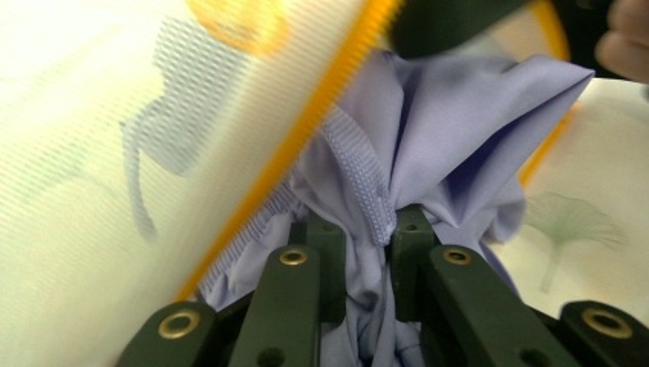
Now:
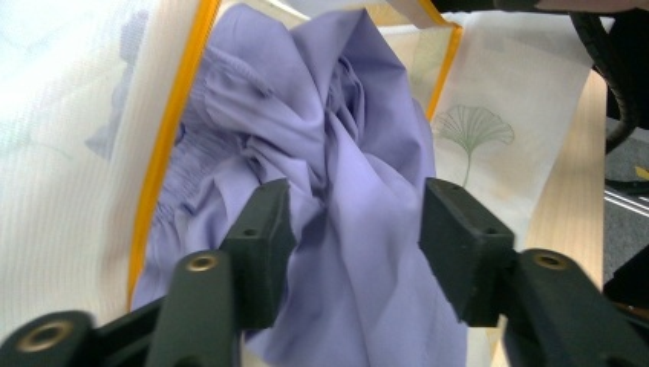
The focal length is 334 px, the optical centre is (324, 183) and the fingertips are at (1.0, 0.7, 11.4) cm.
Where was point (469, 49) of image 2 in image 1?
[583, 131]
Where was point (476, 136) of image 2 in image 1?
[572, 231]
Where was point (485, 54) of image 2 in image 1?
[605, 140]
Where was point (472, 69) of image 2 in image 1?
[581, 155]
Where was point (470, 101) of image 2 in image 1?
[570, 192]
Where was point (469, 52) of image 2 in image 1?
[582, 134]
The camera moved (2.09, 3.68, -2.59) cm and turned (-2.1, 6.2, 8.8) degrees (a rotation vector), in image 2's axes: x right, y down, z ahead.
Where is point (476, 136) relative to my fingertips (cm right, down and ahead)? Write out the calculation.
Match in image 1: (572, 231)
Lens distortion: small
With the camera's turn undone = (572, 231) rotated by (2.1, -6.2, -8.8) degrees = (523, 183)
Parallax in x = 523 - 476 = 47 px
Pixels from centre = 523 - 324 = 199 px
Depth = (focal length · move right - pixels from centre · move ahead) / parallax = (334 · 2.09 - 199 · (-2.59)) / 47 = (698.06 - (-515.41)) / 47 = 1213.47 / 47 = 25.8 cm
Right of the camera = (x - centre x) · depth / focal length = (476 - 324) · 25.8 / 334 = 11.7 cm
Down from the camera = (y - centre y) · depth / focal length = (136 - 183) · 25.8 / 334 = -3.6 cm
From the fingertips = (right, down, depth) - fingertips = (11.7, -3.6, 25.8) - (1.0, 0.7, 11.4) = (10.7, -4.3, 14.4) cm
Between the fingers? no
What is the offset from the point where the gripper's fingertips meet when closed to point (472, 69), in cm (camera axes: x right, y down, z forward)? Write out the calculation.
Match in image 1: (581, 155)
Lens distortion: small
With the camera's turn undone = (581, 155) rotated by (2.1, -6.2, -8.8) degrees = (522, 111)
Parallax in x = 522 - 472 = 50 px
Pixels from centre = 522 - 324 = 198 px
Depth = (focal length · move right - pixels from centre · move ahead) / parallax = (334 · 2.09 - 198 · (-2.59)) / 50 = (698.06 - (-512.82)) / 50 = 1210.88 / 50 = 24.2 cm
Right of the camera ≈ 10.8 cm
Down from the camera ≈ -8.4 cm
From the fingertips = (right, down, depth) - fingertips = (10.8, -8.4, 24.2) - (1.0, 0.7, 11.4) = (9.8, -9.1, 12.8) cm
Between the fingers? no
